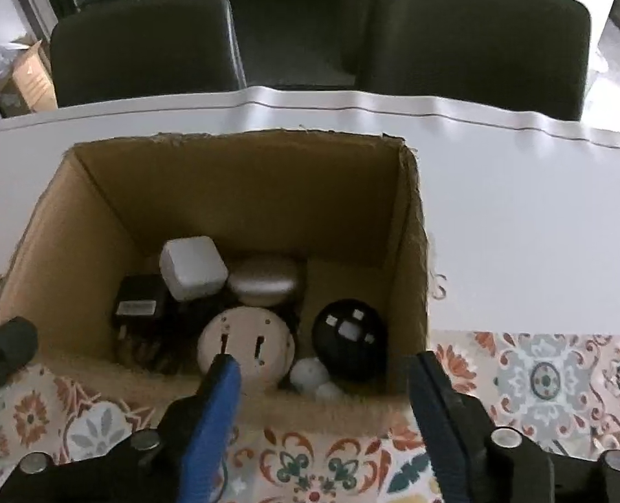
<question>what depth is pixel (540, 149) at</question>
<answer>The distance from the camera to pixel (540, 149) is 41.0 cm.</answer>
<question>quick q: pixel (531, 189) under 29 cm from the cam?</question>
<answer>no</answer>
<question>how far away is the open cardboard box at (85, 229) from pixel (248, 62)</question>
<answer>Pixel (248, 62) and the open cardboard box at (85, 229) sit about 169.2 cm from each other.</answer>
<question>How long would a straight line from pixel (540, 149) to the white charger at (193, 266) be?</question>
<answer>The 3D distance between pixel (540, 149) and the white charger at (193, 266) comes to 40.5 cm.</answer>
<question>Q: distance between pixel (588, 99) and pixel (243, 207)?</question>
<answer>Pixel (588, 99) and pixel (243, 207) sit about 208.1 cm from each other.</answer>
